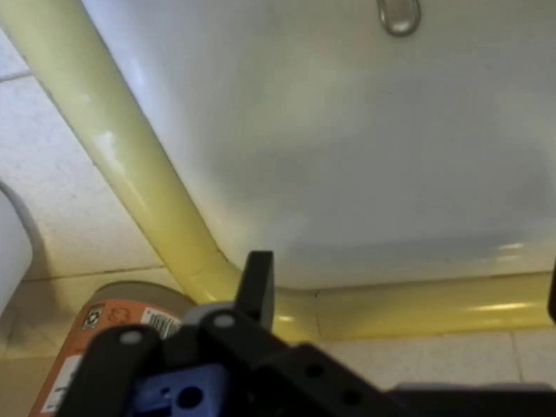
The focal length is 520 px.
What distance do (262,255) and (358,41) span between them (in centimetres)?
21.4

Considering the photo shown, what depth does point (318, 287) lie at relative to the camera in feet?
0.936

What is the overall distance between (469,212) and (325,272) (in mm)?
82

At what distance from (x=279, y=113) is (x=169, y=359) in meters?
0.205

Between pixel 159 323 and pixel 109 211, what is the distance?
61 millimetres

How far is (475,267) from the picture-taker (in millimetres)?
258

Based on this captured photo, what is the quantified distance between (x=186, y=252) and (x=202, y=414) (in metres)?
0.152

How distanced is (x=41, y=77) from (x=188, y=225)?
0.095 m

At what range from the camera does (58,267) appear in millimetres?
275

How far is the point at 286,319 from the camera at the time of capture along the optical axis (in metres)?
0.288

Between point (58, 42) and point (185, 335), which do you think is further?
point (58, 42)

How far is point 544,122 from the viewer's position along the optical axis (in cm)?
27.7

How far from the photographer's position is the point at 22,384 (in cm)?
33.9

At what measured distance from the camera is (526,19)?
309 millimetres

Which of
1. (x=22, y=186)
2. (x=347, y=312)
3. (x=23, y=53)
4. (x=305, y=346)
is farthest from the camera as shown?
(x=347, y=312)

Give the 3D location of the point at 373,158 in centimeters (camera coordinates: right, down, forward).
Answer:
(5.4, -2.8, 28.9)

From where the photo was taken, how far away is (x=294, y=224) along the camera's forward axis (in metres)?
0.279

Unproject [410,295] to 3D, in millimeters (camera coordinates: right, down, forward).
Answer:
(71, 47, 271)

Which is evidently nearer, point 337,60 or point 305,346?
point 305,346

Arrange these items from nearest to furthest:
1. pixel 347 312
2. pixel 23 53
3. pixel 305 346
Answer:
pixel 305 346
pixel 23 53
pixel 347 312

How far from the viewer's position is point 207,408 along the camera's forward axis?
117 millimetres

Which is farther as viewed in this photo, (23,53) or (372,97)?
(372,97)

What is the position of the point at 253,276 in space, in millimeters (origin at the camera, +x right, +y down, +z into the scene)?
(-6, 18, 138)
